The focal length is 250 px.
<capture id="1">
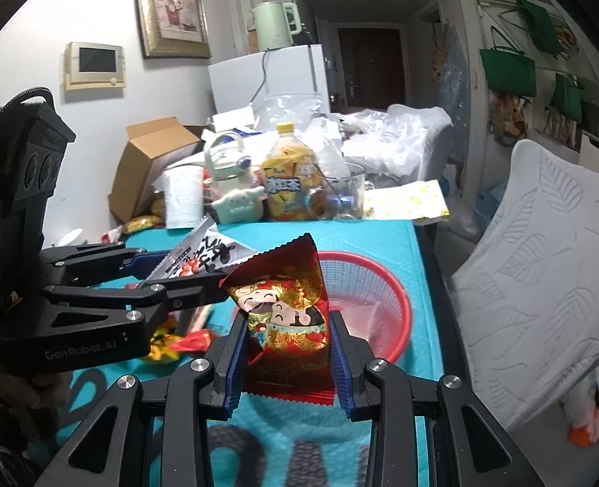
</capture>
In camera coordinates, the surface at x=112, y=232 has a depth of 50.6 cm.
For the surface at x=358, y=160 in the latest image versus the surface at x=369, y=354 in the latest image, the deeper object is the surface at x=358, y=160 in the latest image.
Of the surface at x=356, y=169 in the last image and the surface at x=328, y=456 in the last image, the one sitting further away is the surface at x=356, y=169 in the last image.
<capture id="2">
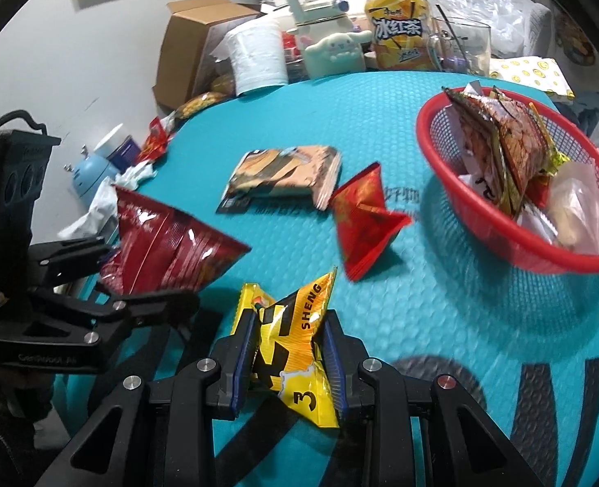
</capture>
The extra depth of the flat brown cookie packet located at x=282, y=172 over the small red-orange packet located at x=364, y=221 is 6.1 cm.
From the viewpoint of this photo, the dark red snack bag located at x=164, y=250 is 13.1 cm away.
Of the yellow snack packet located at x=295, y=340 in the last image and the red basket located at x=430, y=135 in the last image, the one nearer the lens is the yellow snack packet.
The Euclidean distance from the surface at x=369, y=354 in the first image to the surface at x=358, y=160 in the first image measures 63.5 cm.
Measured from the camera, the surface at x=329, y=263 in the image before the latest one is 30.9 cm away.
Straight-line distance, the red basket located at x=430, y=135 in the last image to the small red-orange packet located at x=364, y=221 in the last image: 7.0 cm.
